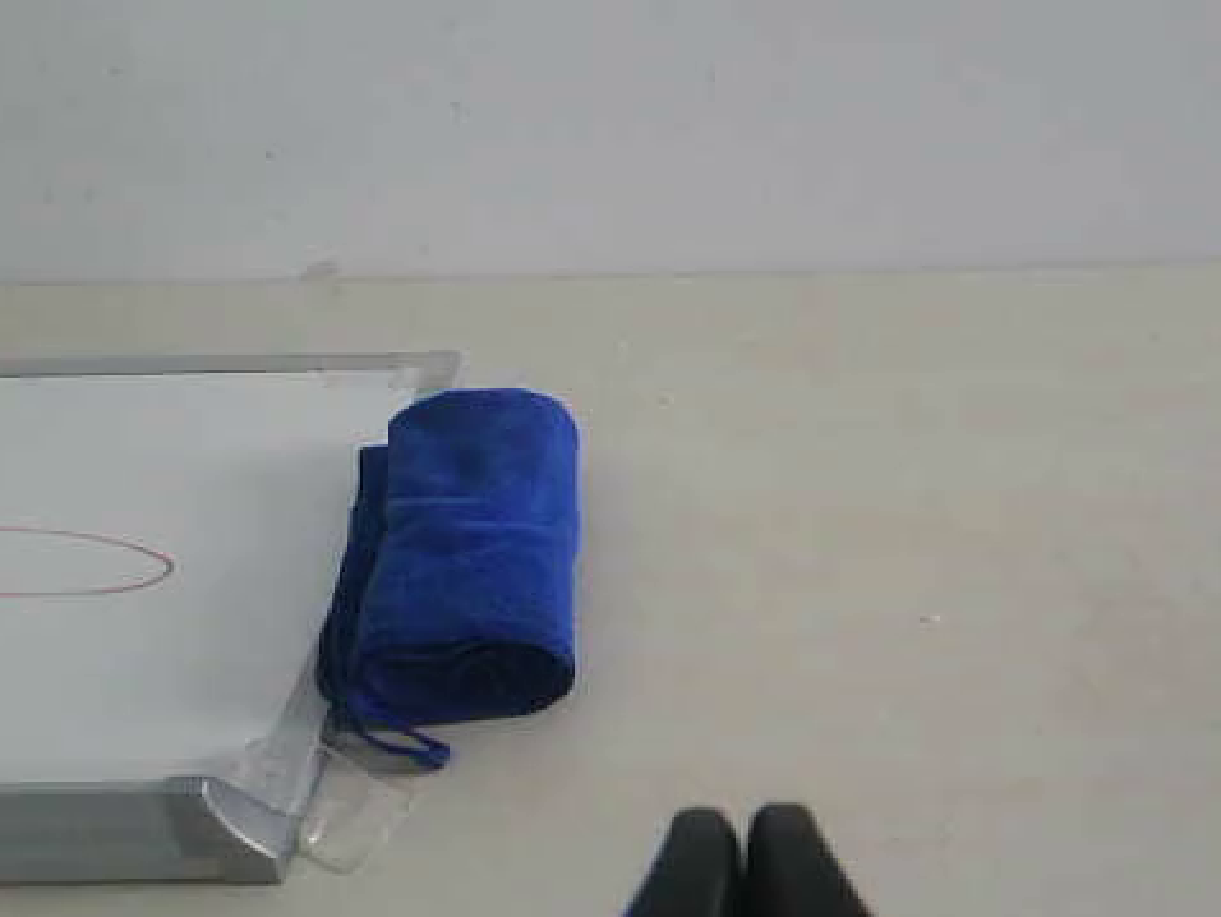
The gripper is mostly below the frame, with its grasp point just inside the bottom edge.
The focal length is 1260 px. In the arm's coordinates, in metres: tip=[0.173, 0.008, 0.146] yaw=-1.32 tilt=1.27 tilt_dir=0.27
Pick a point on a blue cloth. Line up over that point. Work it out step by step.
Blue cloth: at (466, 547)
Spot straight below the gripper: below the picture
Error right in the picture ≈ -0.095 m
Error up in the picture ≈ 0.246 m
Picture right, in the arm's axes = (cos(yaw), sin(yaw)) = (cos(-1.32), sin(-1.32)) = (0.248, -0.969)
Picture up, in the arm's axes = (-sin(yaw), cos(yaw)) = (0.969, 0.248)
Move = error right * picture right + error up * picture up = -0.095 * (0.248, -0.969) + 0.246 * (0.969, 0.248) = (0.215, 0.153) m
New position = tip + move = (0.173, 0.008) + (0.215, 0.153) = (0.388, 0.161) m
Distance to move = sqrt(0.215^2 + 0.153^2) = 0.264 m
Lined up before moving (within 0.02 m)? 0.264 >= 0.02, so no
